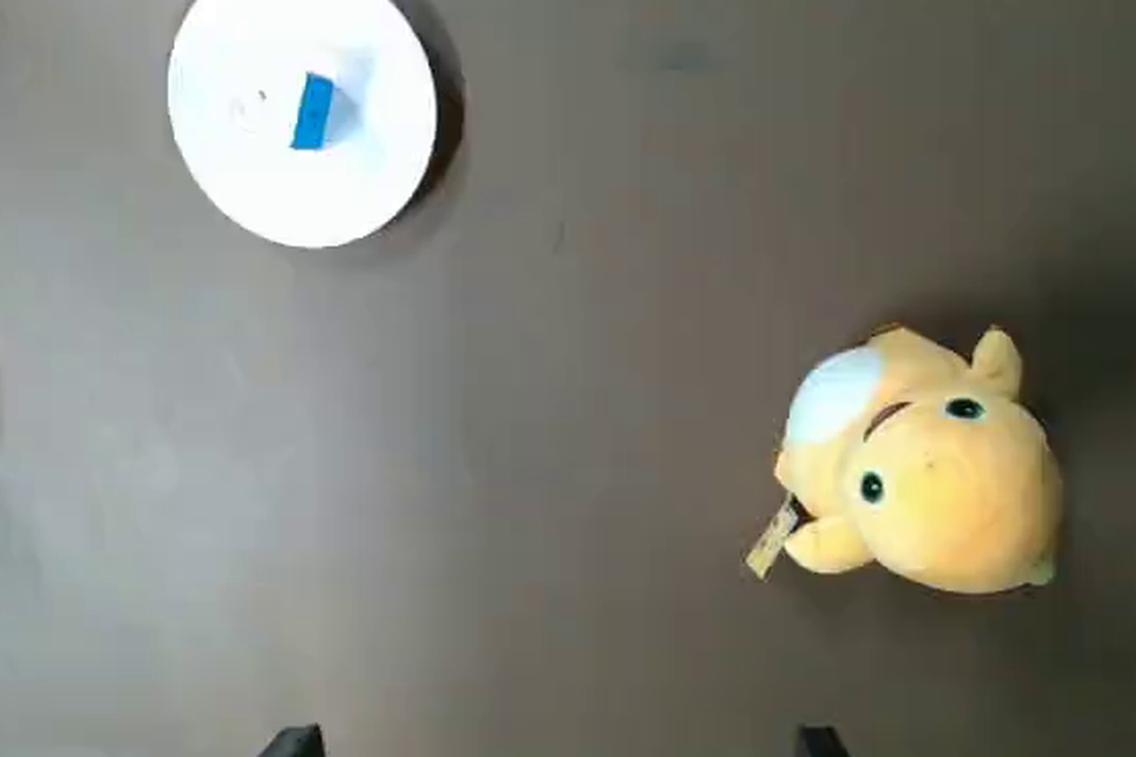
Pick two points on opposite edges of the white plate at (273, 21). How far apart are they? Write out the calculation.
True span: about 18.5 cm
Edges: (169, 103), (435, 103)
Span in the image = 435 - 169 = 266 px
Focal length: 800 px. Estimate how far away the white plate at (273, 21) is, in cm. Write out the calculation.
Depth = focal length * true span / span in the image = 800 * 18.5 / 266 = 55.6 cm
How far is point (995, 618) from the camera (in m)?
0.642
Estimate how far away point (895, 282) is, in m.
0.576
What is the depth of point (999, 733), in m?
0.669
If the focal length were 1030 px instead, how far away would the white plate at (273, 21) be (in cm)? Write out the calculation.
Depth = focal length * true span / span in the image = 1030 * 18.5 / 266 = 71.6 cm
